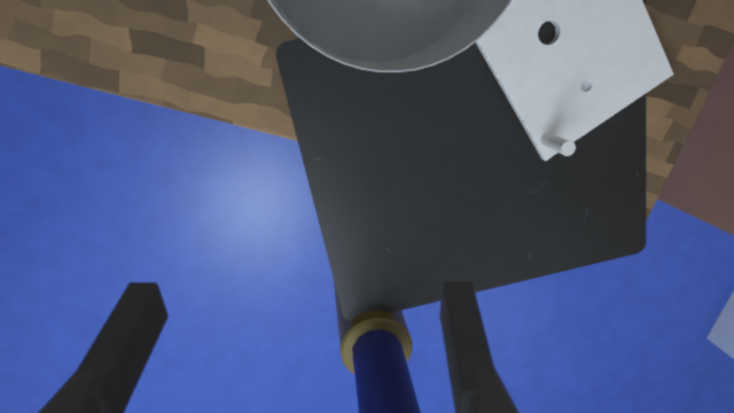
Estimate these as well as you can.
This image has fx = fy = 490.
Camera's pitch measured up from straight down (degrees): 20
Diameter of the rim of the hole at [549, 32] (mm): 24
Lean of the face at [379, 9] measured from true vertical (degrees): 90
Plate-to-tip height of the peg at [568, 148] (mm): 48
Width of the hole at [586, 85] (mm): 13
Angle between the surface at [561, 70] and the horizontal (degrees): 0
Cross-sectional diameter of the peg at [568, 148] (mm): 15
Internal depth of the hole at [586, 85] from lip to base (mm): 6
